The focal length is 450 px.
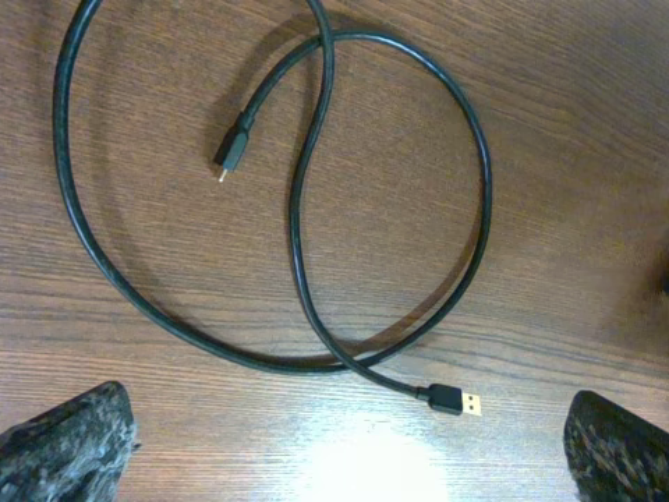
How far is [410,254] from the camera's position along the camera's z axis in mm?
269

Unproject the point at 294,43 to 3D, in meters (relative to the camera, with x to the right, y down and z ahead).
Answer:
(-0.019, -0.103, 0.226)

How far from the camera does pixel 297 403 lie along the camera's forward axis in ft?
0.87

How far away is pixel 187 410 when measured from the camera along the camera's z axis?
245 mm

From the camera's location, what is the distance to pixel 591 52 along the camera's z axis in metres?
0.28

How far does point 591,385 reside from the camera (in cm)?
34.0

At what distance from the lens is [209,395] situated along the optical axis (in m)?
0.25

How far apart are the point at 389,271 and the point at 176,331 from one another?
0.396ft

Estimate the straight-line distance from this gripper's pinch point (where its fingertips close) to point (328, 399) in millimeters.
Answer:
184

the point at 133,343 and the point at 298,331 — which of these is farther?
the point at 298,331

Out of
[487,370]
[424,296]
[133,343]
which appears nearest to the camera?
[133,343]

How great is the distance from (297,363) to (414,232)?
10.2cm

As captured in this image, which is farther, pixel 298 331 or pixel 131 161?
pixel 298 331

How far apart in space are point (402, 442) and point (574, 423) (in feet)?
0.72

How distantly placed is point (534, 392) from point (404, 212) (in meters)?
0.17

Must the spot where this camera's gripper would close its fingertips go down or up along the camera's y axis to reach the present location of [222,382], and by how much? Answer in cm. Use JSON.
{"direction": "down", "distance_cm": 3.7}

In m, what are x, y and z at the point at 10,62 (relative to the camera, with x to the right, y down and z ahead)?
(-0.134, -0.078, 0.193)

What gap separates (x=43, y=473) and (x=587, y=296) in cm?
34.0

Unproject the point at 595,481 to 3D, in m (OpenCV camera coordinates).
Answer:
(0.050, 0.044, 0.083)

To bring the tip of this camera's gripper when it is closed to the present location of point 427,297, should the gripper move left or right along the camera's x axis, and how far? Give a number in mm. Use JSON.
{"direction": "right", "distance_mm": 53}

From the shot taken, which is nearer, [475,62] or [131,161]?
[131,161]

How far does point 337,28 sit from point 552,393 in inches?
11.42

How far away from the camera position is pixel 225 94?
0.724ft

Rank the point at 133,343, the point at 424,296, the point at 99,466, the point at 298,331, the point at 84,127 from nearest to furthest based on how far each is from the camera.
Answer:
the point at 99,466 → the point at 84,127 → the point at 133,343 → the point at 298,331 → the point at 424,296

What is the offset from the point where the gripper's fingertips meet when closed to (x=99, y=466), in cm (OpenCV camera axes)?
(-4.7, 0.6, -1.0)

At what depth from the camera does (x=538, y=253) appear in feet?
0.98

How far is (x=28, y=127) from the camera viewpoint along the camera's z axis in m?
0.20
